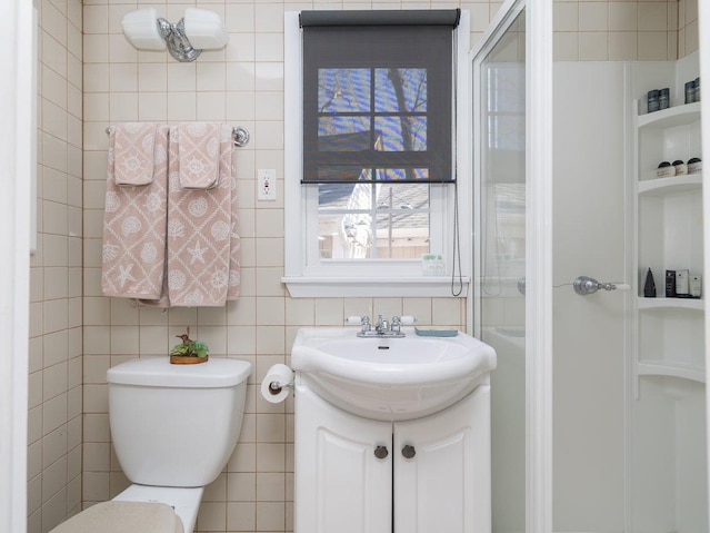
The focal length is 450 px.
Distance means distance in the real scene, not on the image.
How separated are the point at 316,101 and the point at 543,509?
1.49m

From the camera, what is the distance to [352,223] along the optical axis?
1778 millimetres

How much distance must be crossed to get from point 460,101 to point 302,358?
3.66 feet

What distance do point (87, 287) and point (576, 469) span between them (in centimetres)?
175

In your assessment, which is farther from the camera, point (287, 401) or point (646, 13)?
point (287, 401)

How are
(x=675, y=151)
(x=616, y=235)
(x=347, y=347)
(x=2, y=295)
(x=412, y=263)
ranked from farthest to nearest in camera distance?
(x=412, y=263)
(x=347, y=347)
(x=616, y=235)
(x=675, y=151)
(x=2, y=295)

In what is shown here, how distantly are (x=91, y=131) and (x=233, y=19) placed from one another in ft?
2.26

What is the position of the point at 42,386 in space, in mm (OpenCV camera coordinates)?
(-1032, 397, 1491)

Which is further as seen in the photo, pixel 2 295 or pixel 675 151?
pixel 675 151

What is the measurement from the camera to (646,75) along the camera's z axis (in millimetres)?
1032

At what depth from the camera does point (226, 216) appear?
1587 millimetres

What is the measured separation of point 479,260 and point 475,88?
24.9 inches

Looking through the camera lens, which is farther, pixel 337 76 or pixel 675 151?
pixel 337 76

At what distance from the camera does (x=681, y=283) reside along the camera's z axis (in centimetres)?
93

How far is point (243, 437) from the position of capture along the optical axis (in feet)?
5.66

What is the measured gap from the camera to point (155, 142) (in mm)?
1581

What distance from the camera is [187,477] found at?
1492mm

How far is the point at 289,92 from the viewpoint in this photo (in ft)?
5.56

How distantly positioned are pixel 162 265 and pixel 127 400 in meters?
0.46

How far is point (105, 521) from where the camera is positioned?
3.81ft

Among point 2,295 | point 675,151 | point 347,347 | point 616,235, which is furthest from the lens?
point 347,347

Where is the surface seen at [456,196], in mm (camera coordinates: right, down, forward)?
(385, -267, 1713)

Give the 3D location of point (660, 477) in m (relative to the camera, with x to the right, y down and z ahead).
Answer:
(0.70, 0.48, 1.03)
